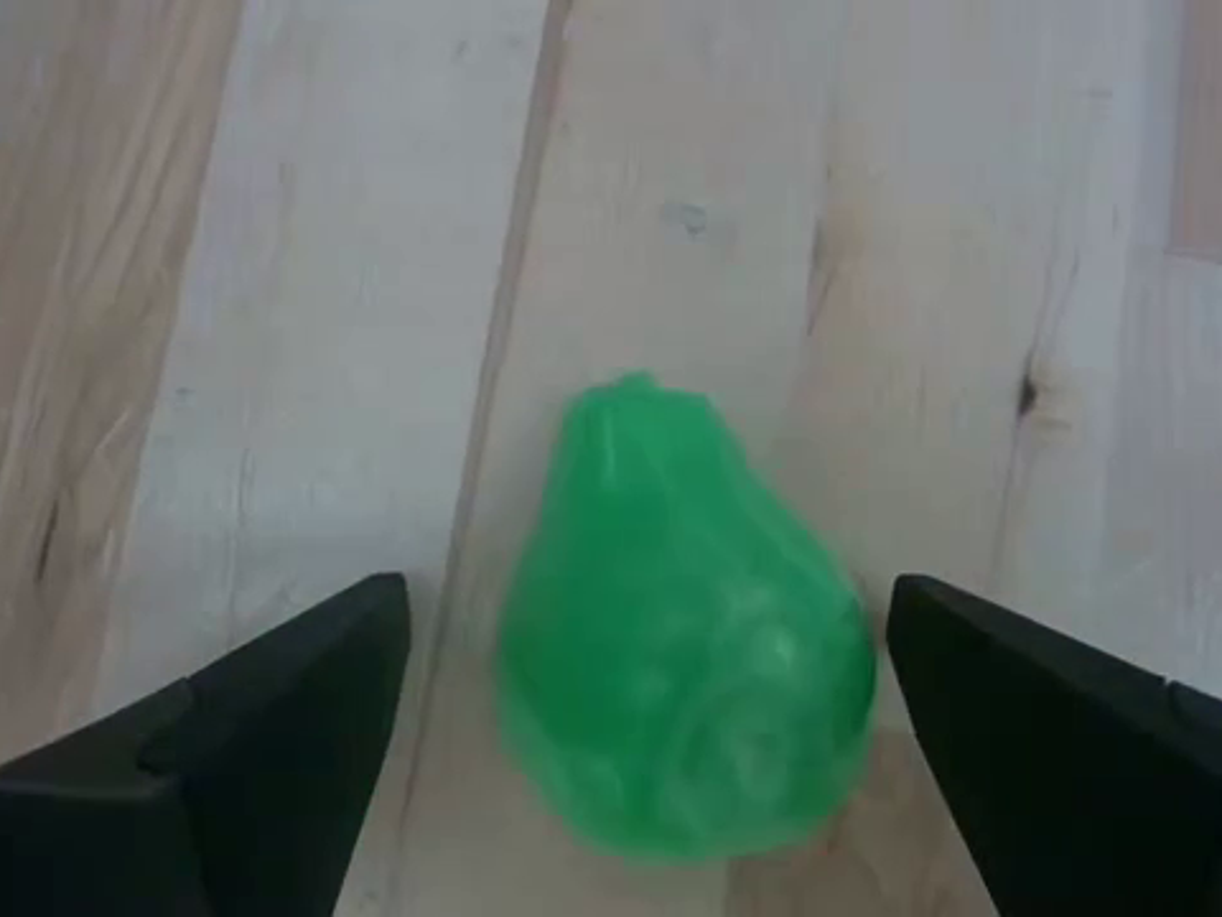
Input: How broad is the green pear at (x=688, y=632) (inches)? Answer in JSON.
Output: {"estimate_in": 1.8}
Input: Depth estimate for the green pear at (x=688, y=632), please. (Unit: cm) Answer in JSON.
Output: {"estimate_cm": 9.3}
